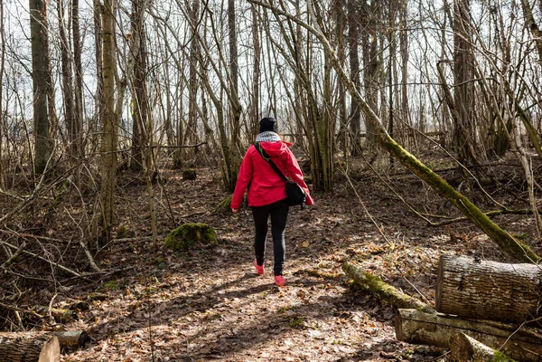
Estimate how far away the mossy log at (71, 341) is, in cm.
371.1
